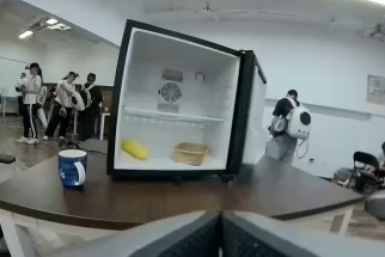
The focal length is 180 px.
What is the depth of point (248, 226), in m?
0.084
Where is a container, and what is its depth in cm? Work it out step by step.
Position in the image: (189, 154)
Edge pixels: (173, 152), (205, 155)
Size in the image = √((205 − 173)² + (155 − 152)²) = 32 px
Actual size ≈ 11.3 cm
Depth = focal length × actual size / size in the image = 180 × 11.3 / 32 = 63.6 cm
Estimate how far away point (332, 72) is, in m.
3.256
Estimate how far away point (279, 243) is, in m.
0.063
